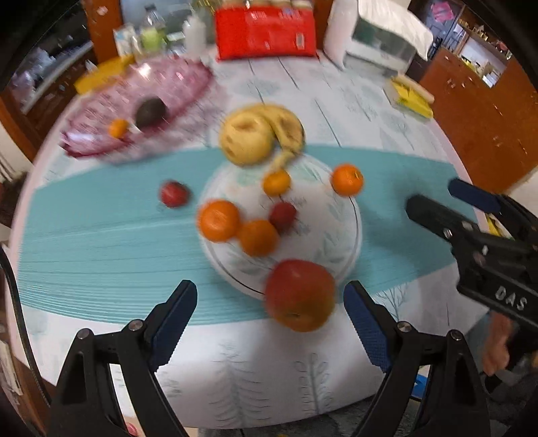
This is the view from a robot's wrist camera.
A horizontal scan of the image sees the big red apple at <299, 299> before the avocado. At which edge, right or left, does the scan finish? Answer: left
Which is nearer to bumping into the bottom border of the picture: the avocado or the small red fruit at <283, 215>? Answer: the small red fruit
From the camera's spot, on which side of the small red fruit at <283, 215> should I tell someone to look for the avocado, right or left? Answer: left
If the robot must leave behind whichever item appears nearer the bottom of the photo, which of the small red fruit at <283, 215> or the avocado does it take? Answer: the avocado
